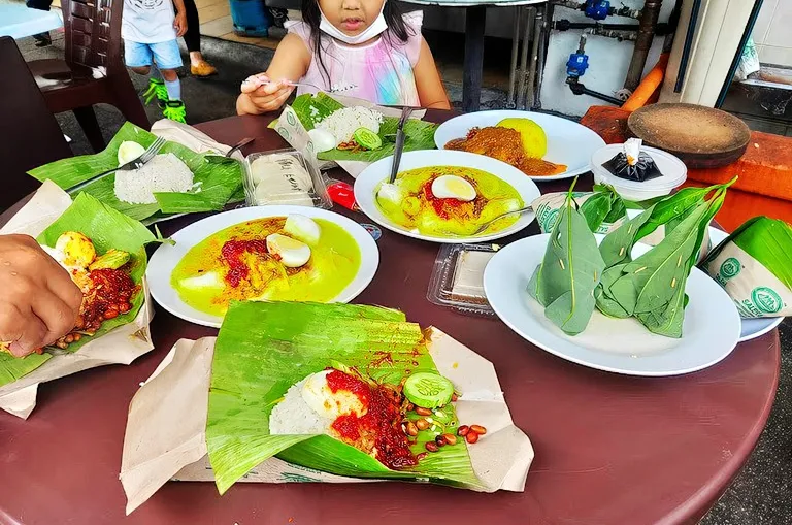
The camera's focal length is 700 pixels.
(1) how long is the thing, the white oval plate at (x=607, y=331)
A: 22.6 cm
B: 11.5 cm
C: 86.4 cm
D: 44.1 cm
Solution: A
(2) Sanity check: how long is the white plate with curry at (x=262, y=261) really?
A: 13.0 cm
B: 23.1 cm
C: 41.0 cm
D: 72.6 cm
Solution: B
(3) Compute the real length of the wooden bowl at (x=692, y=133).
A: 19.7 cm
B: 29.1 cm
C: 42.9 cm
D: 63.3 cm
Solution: A
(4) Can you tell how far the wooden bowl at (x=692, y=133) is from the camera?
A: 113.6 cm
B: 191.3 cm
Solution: A
